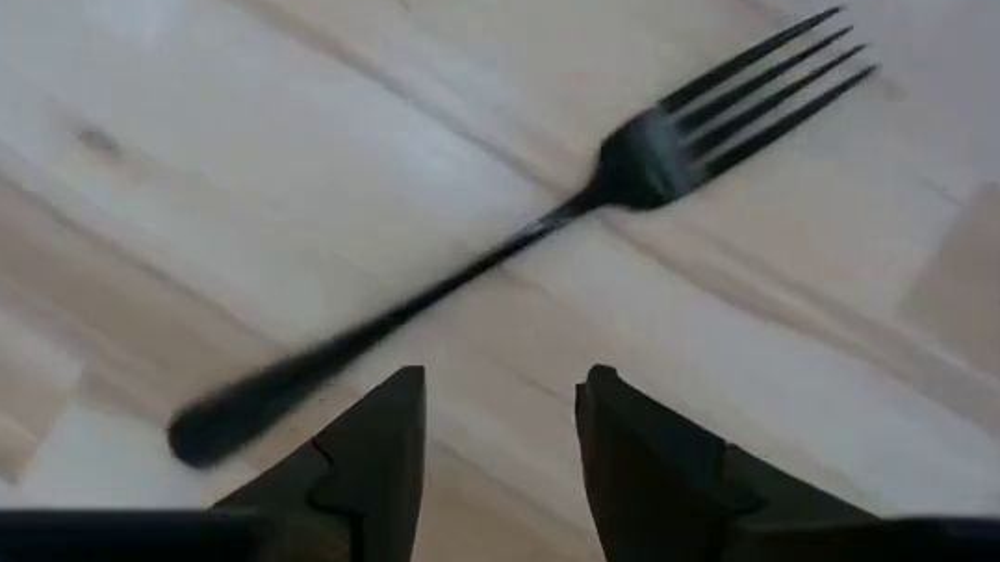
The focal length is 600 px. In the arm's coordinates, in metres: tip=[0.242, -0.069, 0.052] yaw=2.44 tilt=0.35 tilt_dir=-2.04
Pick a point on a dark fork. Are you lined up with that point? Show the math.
Dark fork: at (512, 251)
Going straight down, the gripper lands at: (498, 347)
Offset right in the picture ≈ 0.004 m
Offset up in the picture ≈ 0.028 m
Picture right, in the arm's axes = (cos(yaw), sin(yaw)) = (cos(2.44), sin(2.44)) = (-0.764, 0.645)
Picture up, in the arm's axes = (-sin(yaw), cos(yaw)) = (-0.645, -0.764)
Move = offset right × picture right + offset up × picture up = 0.004 × (-0.764, 0.645) + 0.028 × (-0.645, -0.764) = (-0.021, -0.019) m
Target = tip + move = (0.242, -0.069) + (-0.021, -0.019) = (0.221, -0.088) m
Length of the move = √((-0.021)² + (-0.019)²) = 0.028 m
Lined up (within 0.02 m)? 0.028 ≥ 0.02, so no
